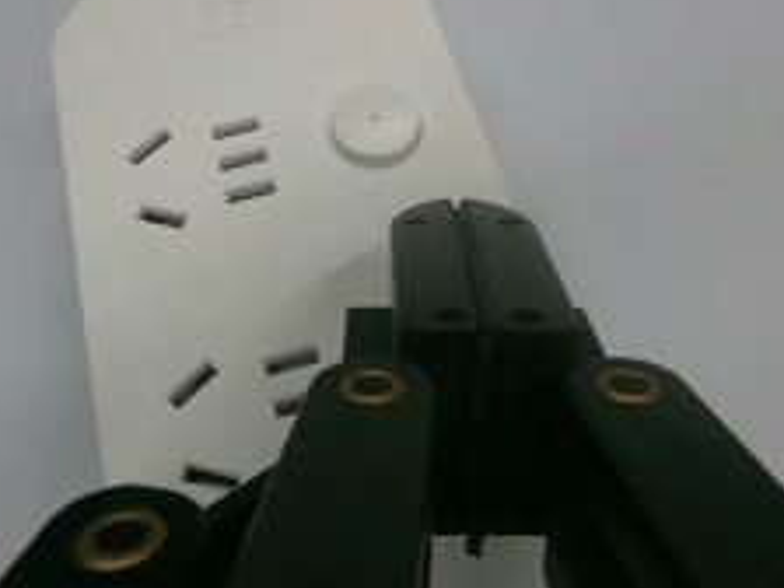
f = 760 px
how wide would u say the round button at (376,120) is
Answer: 0.014 meters, roughly.
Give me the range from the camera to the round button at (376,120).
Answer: It's 0.126 meters away.
